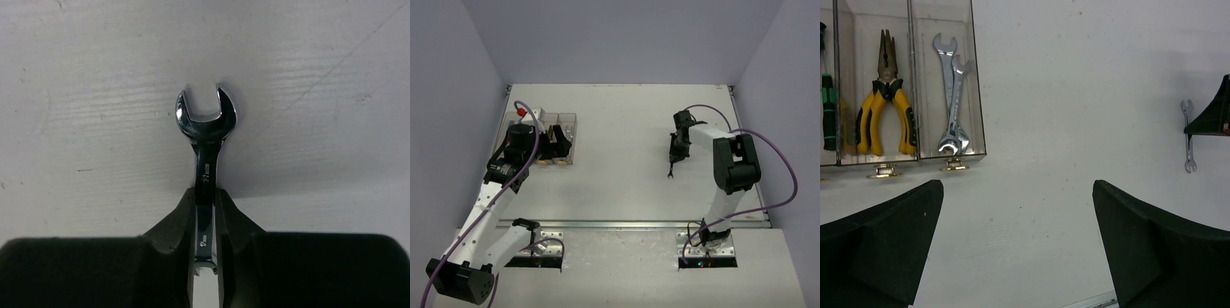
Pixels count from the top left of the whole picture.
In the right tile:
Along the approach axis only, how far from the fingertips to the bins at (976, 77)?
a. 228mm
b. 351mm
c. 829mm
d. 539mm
a. 228mm
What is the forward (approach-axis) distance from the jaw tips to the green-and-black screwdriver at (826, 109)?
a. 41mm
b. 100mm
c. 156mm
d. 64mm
c. 156mm
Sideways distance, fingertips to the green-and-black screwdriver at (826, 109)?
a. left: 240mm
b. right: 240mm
a. left: 240mm
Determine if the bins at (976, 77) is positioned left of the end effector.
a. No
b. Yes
b. Yes
